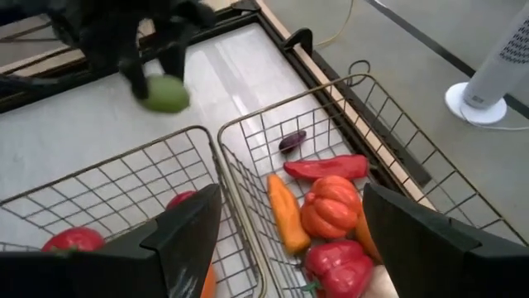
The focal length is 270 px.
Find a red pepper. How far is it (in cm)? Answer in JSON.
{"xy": [339, 265], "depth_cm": 30.3}
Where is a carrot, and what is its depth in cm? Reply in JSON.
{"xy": [283, 202], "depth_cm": 38.2}
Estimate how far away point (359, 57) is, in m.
1.813
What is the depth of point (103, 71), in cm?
60.6
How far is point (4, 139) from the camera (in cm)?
53.8
